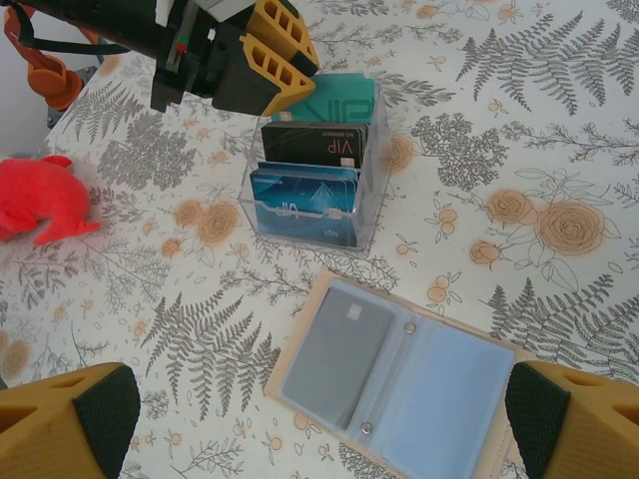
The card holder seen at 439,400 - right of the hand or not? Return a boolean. true
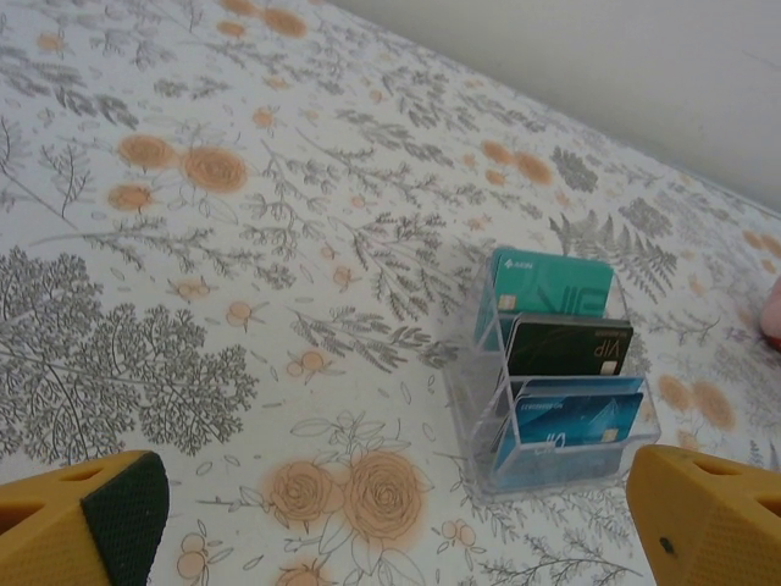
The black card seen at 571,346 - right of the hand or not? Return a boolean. true
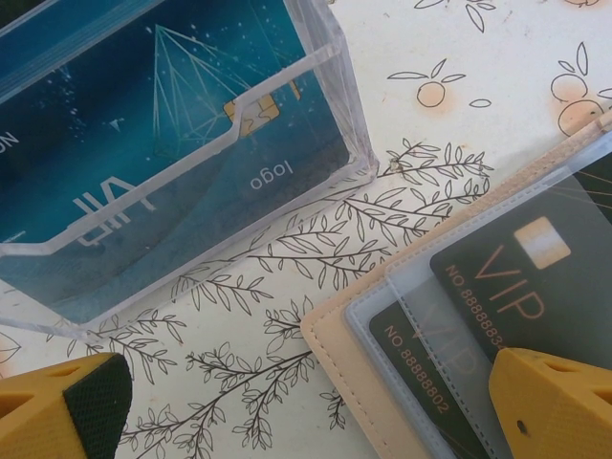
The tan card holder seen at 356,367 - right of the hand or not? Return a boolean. true
